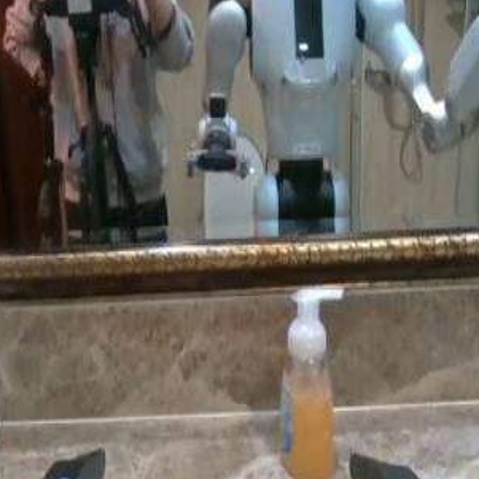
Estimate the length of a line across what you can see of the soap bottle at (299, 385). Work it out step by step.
Actual size ≈ 4.9 cm
Endpoints: (282, 385), (329, 387)
Size in the image = √((329 − 282)² + (387 − 385)²) = 47 px
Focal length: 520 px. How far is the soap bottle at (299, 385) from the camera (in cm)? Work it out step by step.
Depth = focal length × actual size / size in the image = 520 × 4.9 / 47 = 54.2 cm
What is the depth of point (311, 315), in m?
0.535
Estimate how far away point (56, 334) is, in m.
0.644
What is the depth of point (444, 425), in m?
0.621
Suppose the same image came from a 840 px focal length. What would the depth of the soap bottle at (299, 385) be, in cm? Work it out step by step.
Depth = focal length × actual size / size in the image = 840 × 4.9 / 47 = 87.6 cm
